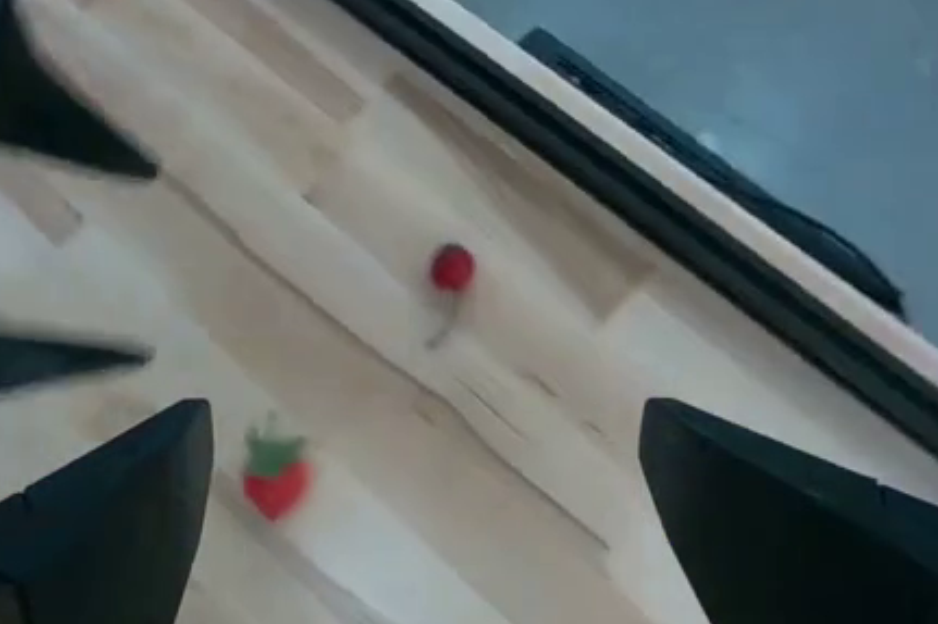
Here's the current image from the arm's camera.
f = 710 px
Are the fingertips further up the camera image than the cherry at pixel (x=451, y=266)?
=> No.
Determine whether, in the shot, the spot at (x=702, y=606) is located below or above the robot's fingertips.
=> In the shot, the spot at (x=702, y=606) is below the robot's fingertips.
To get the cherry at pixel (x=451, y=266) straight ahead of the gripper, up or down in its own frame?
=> It's down in the gripper's frame.
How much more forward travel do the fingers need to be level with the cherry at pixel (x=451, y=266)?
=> Around 24cm to go.
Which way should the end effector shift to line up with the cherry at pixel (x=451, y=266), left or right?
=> Right!
